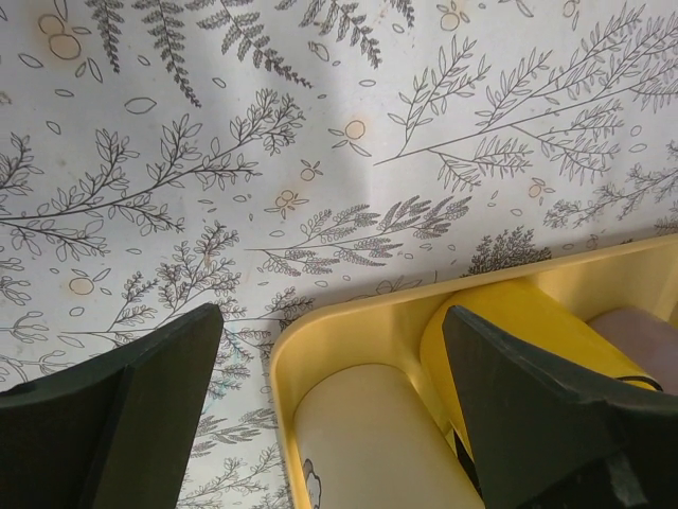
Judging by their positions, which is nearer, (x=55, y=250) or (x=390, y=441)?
(x=55, y=250)

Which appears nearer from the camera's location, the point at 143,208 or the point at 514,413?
the point at 514,413

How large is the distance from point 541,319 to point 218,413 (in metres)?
0.18

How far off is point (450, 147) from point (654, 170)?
0.444ft

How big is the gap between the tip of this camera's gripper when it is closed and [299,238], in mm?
54

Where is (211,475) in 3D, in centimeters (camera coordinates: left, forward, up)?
(8.3, 25.9, -13.6)

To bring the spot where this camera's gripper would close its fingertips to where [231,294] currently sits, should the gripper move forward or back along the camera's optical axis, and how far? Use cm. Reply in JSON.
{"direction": "forward", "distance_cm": 4.8}

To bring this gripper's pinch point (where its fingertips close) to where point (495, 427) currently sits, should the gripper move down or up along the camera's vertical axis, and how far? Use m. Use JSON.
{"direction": "down", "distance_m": 0.023}

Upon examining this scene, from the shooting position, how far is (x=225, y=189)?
0.563ft

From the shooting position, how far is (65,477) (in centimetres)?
6.7

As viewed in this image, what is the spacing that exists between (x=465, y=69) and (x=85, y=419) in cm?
17.9

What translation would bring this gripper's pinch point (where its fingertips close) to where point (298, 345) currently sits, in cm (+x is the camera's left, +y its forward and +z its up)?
(1.9, 6.5, -2.5)

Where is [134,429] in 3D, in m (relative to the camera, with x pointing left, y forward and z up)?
(0.044, 0.087, -0.036)

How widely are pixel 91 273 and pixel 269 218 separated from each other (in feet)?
0.26

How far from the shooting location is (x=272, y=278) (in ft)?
0.65

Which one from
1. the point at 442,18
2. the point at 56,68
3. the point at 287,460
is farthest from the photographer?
the point at 287,460

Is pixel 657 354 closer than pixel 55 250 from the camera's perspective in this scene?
No

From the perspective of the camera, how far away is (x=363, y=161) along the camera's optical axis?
18.2cm

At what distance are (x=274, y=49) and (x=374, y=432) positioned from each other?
0.580 ft

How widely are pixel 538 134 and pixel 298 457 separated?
23.3 cm

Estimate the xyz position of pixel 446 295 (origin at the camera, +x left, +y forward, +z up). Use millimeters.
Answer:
(-58, 228, -19)

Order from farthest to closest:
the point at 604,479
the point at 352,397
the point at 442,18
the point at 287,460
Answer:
1. the point at 287,460
2. the point at 352,397
3. the point at 442,18
4. the point at 604,479

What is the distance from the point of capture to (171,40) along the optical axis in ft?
0.46

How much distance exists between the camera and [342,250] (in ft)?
0.67

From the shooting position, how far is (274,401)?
22.2 centimetres

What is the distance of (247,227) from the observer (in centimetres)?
18.3

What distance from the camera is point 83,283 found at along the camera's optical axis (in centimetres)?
17.4
